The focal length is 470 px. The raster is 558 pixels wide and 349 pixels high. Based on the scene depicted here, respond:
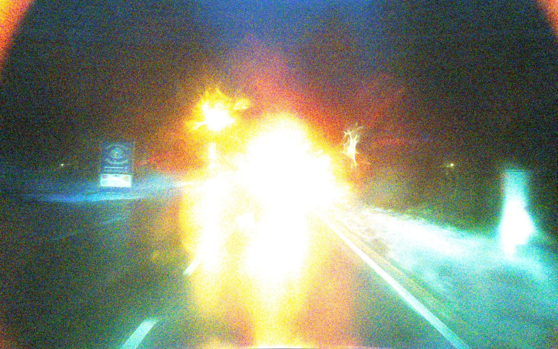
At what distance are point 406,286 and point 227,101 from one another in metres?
39.5

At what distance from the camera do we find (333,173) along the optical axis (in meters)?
46.6

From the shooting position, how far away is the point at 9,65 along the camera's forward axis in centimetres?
1243

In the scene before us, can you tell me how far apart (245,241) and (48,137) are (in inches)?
1921

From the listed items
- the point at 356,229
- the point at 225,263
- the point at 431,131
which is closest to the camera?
the point at 225,263

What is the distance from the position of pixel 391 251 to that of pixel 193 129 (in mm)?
37969

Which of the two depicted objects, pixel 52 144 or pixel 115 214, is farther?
pixel 52 144

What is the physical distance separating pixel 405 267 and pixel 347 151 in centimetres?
3939

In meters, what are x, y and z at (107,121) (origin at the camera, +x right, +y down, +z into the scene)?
(-17.24, -4.73, 46.03)

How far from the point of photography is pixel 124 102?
46276 millimetres

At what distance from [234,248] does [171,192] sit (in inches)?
739

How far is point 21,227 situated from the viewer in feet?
39.0

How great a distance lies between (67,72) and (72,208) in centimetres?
3820

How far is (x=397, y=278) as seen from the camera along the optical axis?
22.5 feet

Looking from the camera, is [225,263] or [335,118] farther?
[335,118]

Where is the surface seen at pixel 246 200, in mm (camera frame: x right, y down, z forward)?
(-1350, 998, 17279)

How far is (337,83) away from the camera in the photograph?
71.9m

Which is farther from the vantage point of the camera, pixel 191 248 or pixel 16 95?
pixel 16 95

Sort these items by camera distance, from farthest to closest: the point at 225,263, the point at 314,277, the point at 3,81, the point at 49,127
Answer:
the point at 49,127, the point at 3,81, the point at 225,263, the point at 314,277

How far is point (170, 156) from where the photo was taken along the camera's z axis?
47.6 m

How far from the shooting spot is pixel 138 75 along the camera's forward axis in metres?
44.6

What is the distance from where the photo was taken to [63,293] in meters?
5.75

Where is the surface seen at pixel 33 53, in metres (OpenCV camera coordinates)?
(-6.60, -2.96, 12.39)
